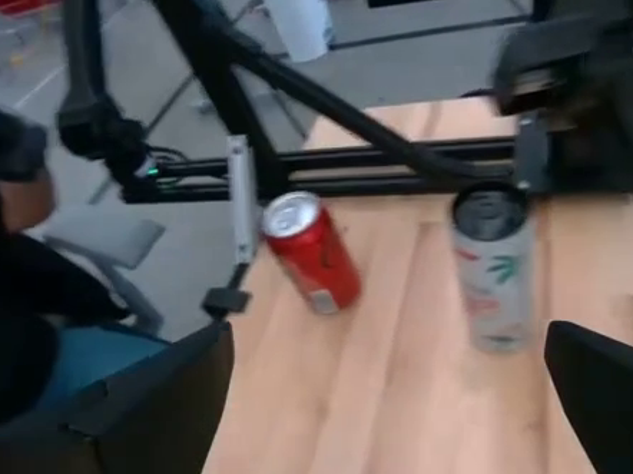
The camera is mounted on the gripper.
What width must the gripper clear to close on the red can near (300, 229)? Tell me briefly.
60 mm wide.
